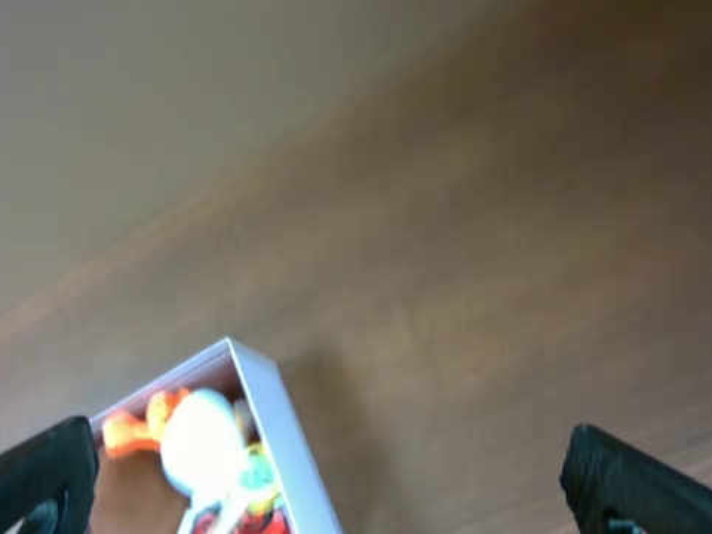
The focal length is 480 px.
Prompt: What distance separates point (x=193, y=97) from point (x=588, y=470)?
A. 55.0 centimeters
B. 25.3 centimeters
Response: A

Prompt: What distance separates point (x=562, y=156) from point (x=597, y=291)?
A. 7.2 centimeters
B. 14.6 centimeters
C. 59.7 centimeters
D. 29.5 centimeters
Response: B

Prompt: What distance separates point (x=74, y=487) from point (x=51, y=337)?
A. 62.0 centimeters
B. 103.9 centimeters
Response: A

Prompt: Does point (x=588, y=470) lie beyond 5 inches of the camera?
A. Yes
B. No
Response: B

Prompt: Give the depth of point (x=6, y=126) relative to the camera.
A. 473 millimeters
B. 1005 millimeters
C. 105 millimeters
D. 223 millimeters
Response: A

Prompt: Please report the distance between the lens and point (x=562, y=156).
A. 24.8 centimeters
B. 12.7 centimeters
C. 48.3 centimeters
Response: C

